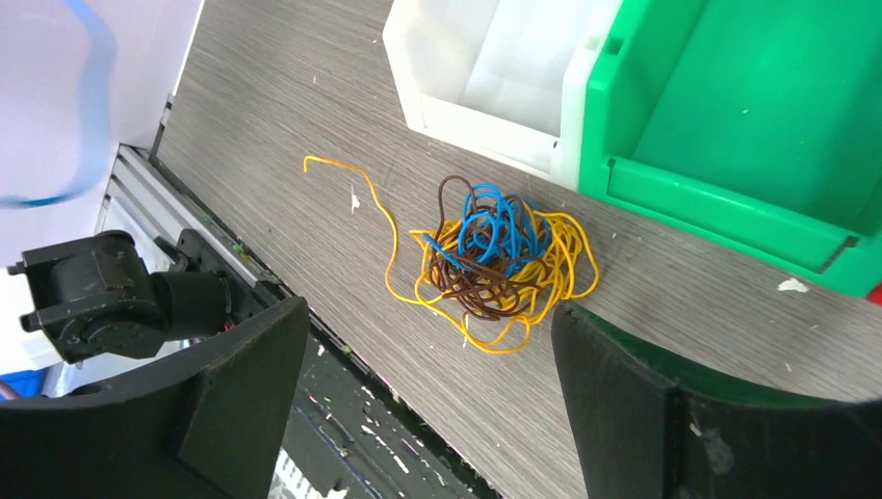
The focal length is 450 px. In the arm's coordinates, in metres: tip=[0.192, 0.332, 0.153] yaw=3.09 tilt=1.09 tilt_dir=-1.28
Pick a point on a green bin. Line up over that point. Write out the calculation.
Green bin: pixel (733, 132)
Spot straight below the gripper: (558, 306)
Error right in the image ≈ 0.093 m
Error up in the image ≈ 0.085 m
Image right, in the arm's axes = (cos(yaw), sin(yaw)) = (cos(3.09), sin(3.09)) = (-0.999, 0.052)
Image up, in the arm's axes = (-sin(yaw), cos(yaw)) = (-0.052, -0.999)
Move = error right · image right + error up · image up = 0.093 · (-0.999, 0.052) + 0.085 · (-0.052, -0.999) = (-0.097, -0.080) m
New position = tip + move = (0.192, 0.332) + (-0.097, -0.080) = (0.095, 0.252) m
Distance to move = √((-0.097)² + (-0.080)²) = 0.126 m
Lined up to begin with (within 0.02 m)? 0.126 ≥ 0.02, so no
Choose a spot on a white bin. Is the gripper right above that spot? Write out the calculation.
White bin: pixel (491, 57)
Spot straight below the gripper: (558, 306)
Error right in the image ≈ -0.035 m
Error up in the image ≈ 0.163 m
Image right, in the arm's axes = (cos(yaw), sin(yaw)) = (cos(3.09), sin(3.09)) = (-0.999, 0.052)
Image up, in the arm's axes = (-sin(yaw), cos(yaw)) = (-0.052, -0.999)
Move = error right · image right + error up · image up = -0.035 · (-0.999, 0.052) + 0.163 · (-0.052, -0.999) = (0.026, -0.165) m
New position = tip + move = (0.192, 0.332) + (0.026, -0.165) = (0.218, 0.167) m
Distance to move = √(0.026² + (-0.165)²) = 0.167 m
Lined up (within 0.02 m)? 0.167 ≥ 0.02, so no
